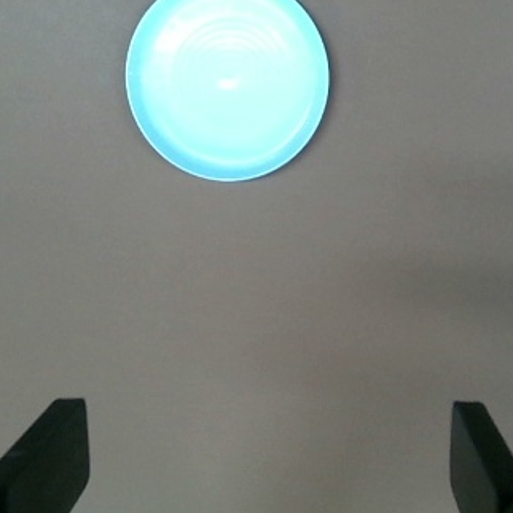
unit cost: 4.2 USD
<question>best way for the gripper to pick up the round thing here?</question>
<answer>Pinch it gently by the rim.</answer>
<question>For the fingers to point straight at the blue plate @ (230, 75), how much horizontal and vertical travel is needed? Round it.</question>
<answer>left: 2 inches and up: 6 inches</answer>
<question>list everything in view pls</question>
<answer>A light blue plate on a grey surface, plus two dark gripper fingers.</answer>
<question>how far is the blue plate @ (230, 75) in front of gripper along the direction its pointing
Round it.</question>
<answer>16 inches</answer>
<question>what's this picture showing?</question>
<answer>A wrist camera view looking down at a mostly bare grey surface with a round light blue dish near the top and dark gripper tips in the bottom corners.</answer>
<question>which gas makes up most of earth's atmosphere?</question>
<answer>Nitrogen</answer>
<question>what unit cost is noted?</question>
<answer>The unit cost is 4.2 USD.</answer>
